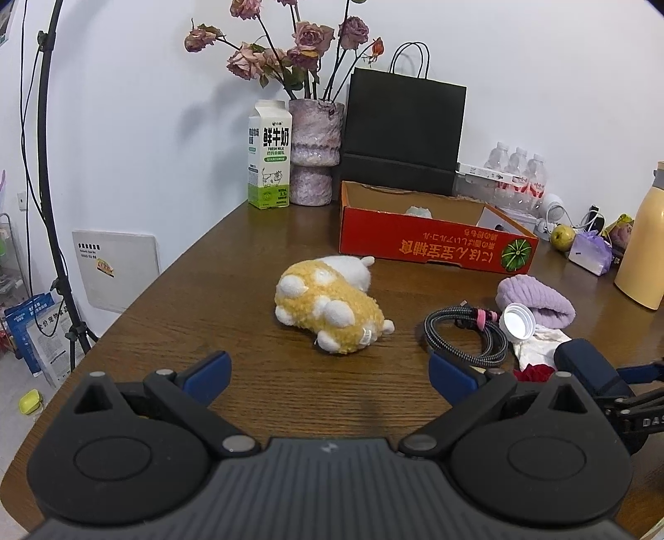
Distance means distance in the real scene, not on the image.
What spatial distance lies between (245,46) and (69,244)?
102.0 centimetres

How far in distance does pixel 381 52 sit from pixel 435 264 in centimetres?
39.1

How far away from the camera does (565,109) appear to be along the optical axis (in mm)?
605

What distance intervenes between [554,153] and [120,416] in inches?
39.79

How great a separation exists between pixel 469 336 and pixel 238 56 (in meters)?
0.578

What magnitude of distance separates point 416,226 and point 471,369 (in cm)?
34.3

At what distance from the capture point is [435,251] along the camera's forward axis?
0.443m

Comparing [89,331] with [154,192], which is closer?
[89,331]

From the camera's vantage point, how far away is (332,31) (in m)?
0.447

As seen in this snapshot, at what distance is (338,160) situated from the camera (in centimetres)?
65.0

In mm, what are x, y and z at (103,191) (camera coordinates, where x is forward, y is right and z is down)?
(803, -760, -285)

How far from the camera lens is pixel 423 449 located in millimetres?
57

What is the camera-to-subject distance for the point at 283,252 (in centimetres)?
44.7

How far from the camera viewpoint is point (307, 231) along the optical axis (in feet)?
1.761

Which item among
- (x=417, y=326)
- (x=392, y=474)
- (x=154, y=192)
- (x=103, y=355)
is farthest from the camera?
(x=154, y=192)

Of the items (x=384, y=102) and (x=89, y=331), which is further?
(x=89, y=331)

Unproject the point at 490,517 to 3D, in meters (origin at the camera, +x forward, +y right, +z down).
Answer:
(0.035, 0.027, 0.041)

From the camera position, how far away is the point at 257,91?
0.674 metres

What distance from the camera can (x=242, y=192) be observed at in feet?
2.615

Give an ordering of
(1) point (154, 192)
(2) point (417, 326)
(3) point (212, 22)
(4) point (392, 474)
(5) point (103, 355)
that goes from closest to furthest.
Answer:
(4) point (392, 474) < (5) point (103, 355) < (2) point (417, 326) < (3) point (212, 22) < (1) point (154, 192)

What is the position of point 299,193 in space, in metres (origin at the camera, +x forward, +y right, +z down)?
(0.681, -0.071, -0.187)

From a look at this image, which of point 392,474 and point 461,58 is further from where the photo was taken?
point 461,58

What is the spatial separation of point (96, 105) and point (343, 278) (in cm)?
102.9
